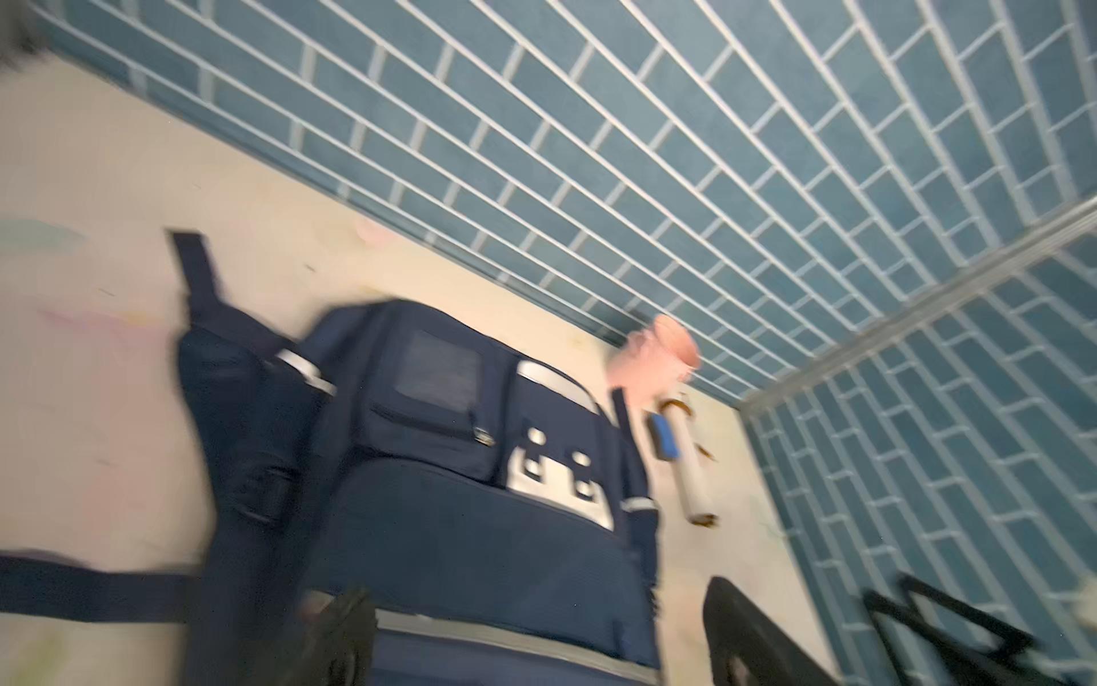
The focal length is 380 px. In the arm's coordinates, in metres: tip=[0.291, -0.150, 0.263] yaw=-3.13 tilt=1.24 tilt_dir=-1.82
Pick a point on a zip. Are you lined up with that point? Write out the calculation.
Zip: pixel (477, 434)
Where the gripper would land if it went straight down: (295, 670)
Error right in the image ≈ 0.078 m
Error up in the image ≈ 0.157 m
Image right, in the arm's axes = (cos(yaw), sin(yaw)) = (cos(-3.13), sin(-3.13)) = (-1.000, -0.012)
Image up, in the arm's axes = (-sin(yaw), cos(yaw)) = (0.012, -1.000)
Move = error right * image right + error up * image up = 0.078 * (-1.000, -0.012) + 0.157 * (0.012, -1.000) = (-0.076, -0.158) m
Goal = tip + move = (0.291, -0.150) + (-0.076, -0.158) = (0.215, -0.308) m
Distance to move = sqrt((-0.076)^2 + (-0.158)^2) = 0.175 m
Lined up (within 0.02 m)? 0.175 >= 0.02, so no
